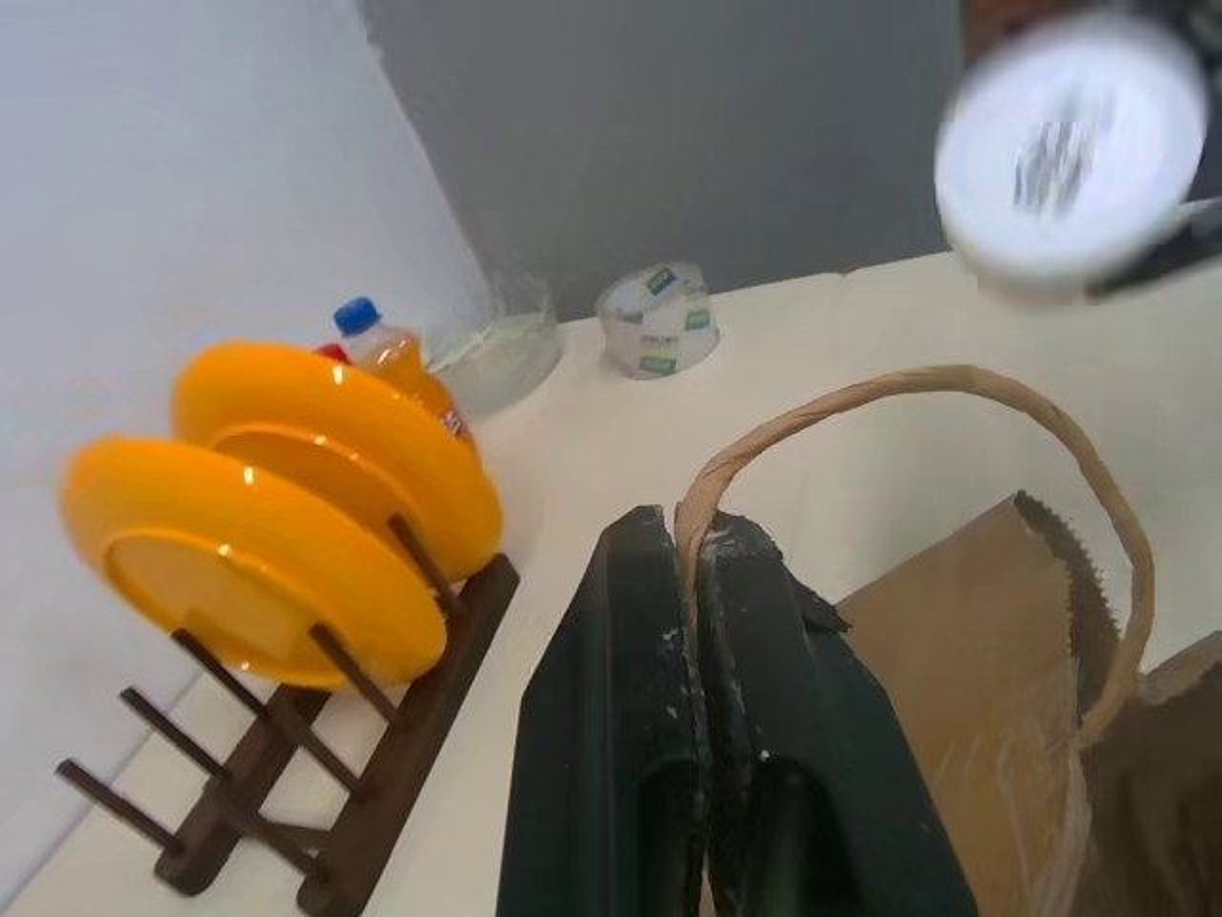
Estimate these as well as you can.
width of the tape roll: 0.09 m
